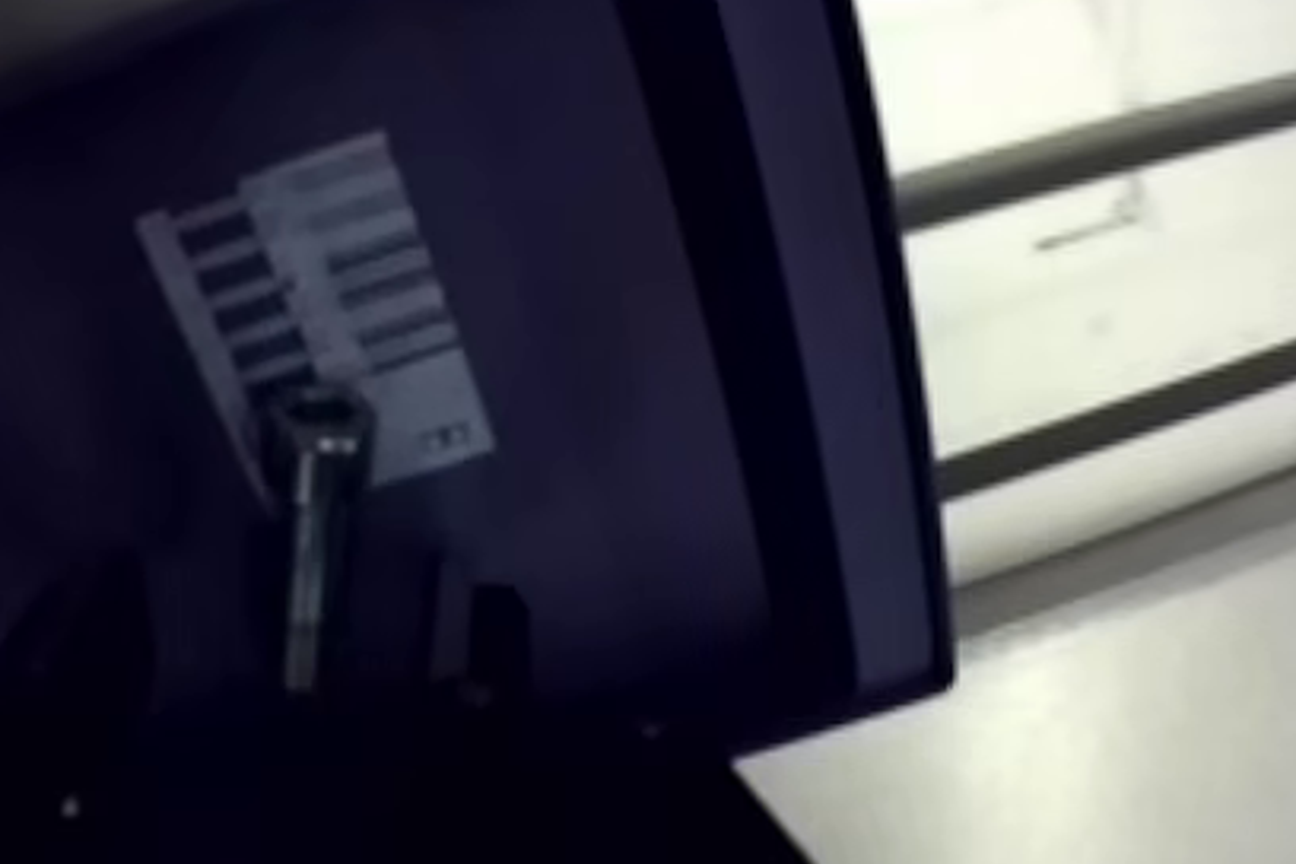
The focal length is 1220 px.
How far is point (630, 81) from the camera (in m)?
0.150
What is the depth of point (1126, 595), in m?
0.199
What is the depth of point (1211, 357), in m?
0.185
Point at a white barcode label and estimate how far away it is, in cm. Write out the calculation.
Position in the image: (297, 271)
Edges: (206, 375), (440, 285)
Size in pixels = sqrt((440 - 206)^2 + (375 - 285)^2) = 251 px
Real size ≈ 3.5 cm
Depth = focal length * real size / size in pixels = 1220 * 3.5 / 251 = 17.0 cm
